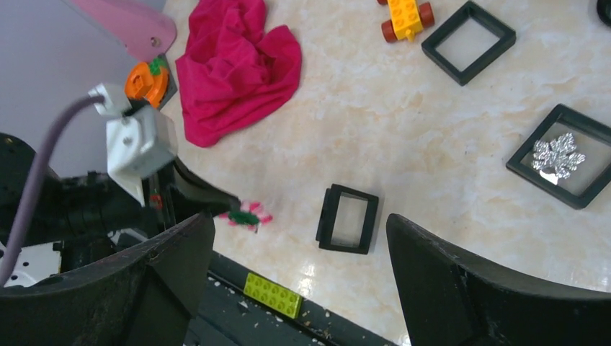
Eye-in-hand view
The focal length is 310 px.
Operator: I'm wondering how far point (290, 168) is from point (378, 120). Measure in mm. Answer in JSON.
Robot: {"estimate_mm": 144}
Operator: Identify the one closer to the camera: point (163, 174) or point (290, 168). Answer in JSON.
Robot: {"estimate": "point (163, 174)"}
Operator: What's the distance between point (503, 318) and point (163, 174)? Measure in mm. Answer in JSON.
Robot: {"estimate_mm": 269}
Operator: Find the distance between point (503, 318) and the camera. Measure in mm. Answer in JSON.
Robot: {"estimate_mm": 61}
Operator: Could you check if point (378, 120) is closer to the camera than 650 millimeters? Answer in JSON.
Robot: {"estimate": true}
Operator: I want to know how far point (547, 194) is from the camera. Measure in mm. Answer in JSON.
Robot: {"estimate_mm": 292}
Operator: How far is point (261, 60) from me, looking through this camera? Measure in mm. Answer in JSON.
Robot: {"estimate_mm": 473}
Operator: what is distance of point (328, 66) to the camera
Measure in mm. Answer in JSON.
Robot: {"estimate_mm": 461}
